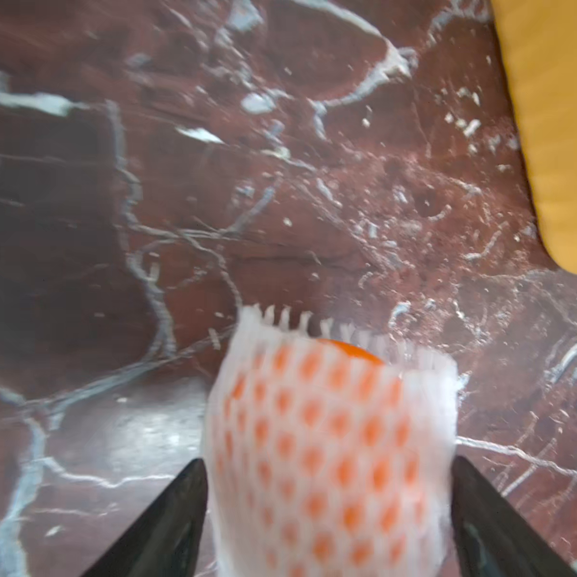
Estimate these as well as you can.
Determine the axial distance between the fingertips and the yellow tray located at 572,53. 0.108 m
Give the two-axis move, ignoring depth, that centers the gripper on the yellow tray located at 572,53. Right by 0.108 m, up by 0.110 m
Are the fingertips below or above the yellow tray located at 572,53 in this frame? Below
